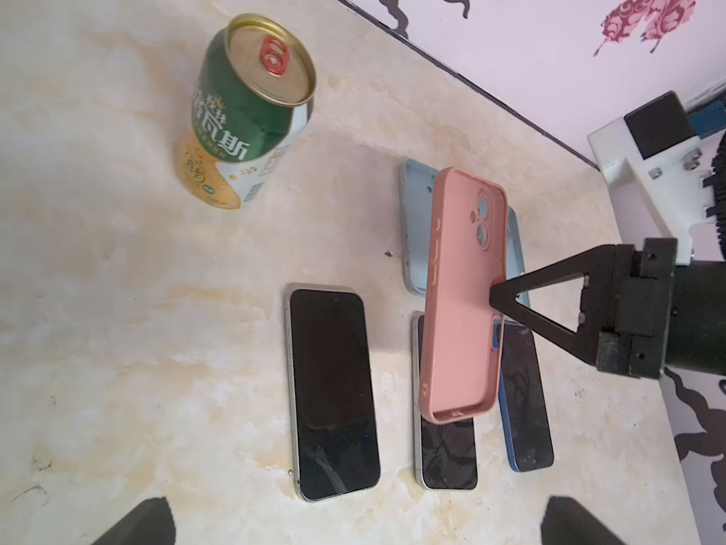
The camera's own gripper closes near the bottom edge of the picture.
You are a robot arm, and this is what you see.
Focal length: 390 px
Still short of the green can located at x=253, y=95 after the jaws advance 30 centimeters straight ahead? no
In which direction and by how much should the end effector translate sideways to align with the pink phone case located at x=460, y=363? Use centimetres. 7.2 centimeters right
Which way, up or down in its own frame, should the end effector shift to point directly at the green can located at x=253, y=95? up
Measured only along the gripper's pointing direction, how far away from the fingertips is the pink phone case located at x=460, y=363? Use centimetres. 15.5 centimeters
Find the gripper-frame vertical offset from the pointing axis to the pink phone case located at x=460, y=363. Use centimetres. 6.6 centimeters down
